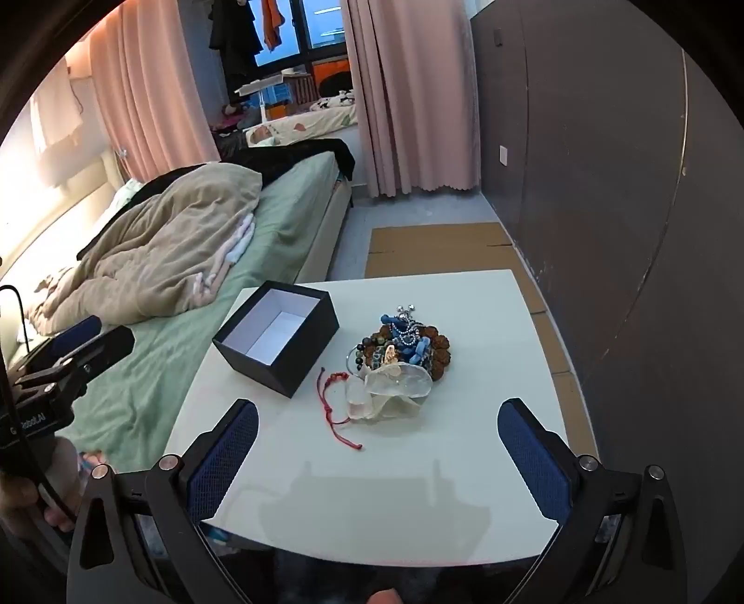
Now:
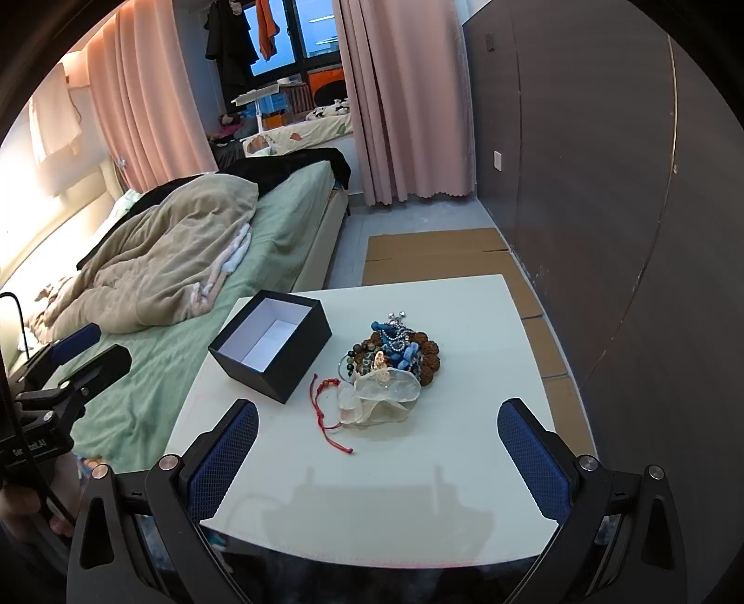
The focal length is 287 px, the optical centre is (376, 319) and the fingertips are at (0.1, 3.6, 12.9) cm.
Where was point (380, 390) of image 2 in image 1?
[391, 385]
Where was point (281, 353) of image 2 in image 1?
[288, 346]
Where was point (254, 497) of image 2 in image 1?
[251, 489]
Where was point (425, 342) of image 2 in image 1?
[436, 336]
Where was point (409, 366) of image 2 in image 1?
[420, 361]
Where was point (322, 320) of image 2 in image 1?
[329, 312]
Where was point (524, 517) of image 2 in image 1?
[525, 516]
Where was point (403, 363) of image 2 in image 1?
[415, 357]
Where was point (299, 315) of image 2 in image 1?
[306, 307]
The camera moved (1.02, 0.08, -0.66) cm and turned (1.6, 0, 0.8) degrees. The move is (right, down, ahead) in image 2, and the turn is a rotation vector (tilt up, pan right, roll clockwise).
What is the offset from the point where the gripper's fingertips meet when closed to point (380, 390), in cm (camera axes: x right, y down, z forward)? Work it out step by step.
In image 1: (391, 385)
Lens distortion: too large to triangulate
Estimated depth ≈ 25.2 cm
Right of the camera ≈ 0.4 cm
Down from the camera ≈ 6.4 cm
Offset = (right, down, depth) - fingertips = (0.4, 6.4, 25.2) - (0.1, 3.6, 12.9) = (0.3, 2.8, 12.3) cm
Between the fingers? no
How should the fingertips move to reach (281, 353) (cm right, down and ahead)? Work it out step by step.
In image 1: (288, 346)
Lens distortion: small
Without the rotation = (288, 346) rotated by (-1.6, 0, -0.8) degrees = (288, 355)
Disparity in x = 288 - 281 = 7 px, too small to triangulate
Estimated depth ≈ 28.2 cm
Right of the camera ≈ -9.7 cm
Down from the camera ≈ 3.5 cm
Offset = (right, down, depth) - fingertips = (-9.7, 3.5, 28.2) - (0.1, 3.6, 12.9) = (-9.8, -0.1, 15.3) cm
Between the fingers? no
